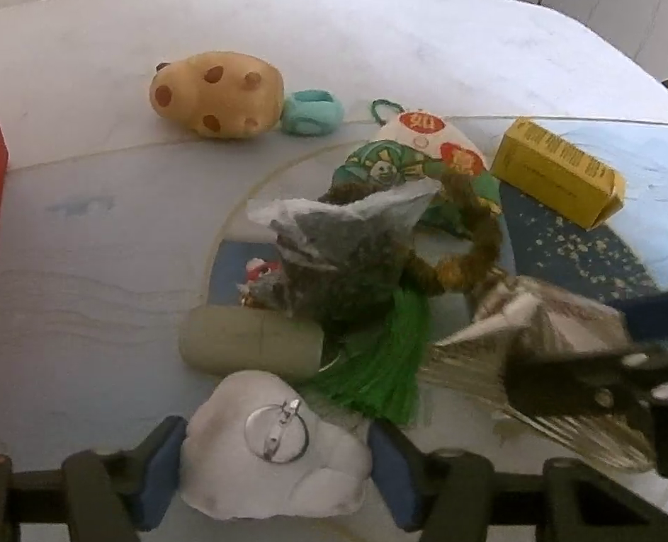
how far is the spot at x=136, y=362 from the spot at x=371, y=47 in real life Answer: 321 millimetres.
What is the true 3D distance from the spot at x=374, y=202 to the spot at x=336, y=273? Answer: 28 millimetres.
How far is the spot at x=374, y=202 from me, looking through this camera? Answer: 182 millimetres.
Calculate the distance from the spot at x=644, y=337 to the spot at x=598, y=200. Answer: 117 millimetres.
If I'm looking through this camera, how far away is the spot at x=136, y=362? Answer: 189 millimetres.
What distance separates the spot at x=644, y=199 from the camera? Answer: 325 millimetres.
I'd like to know how much farther the spot at x=371, y=47 is than the spot at x=336, y=273 from where the camera is. Answer: 220 millimetres.
Find the distance between the spot at x=644, y=337 and the camera. Answer: 177 millimetres.
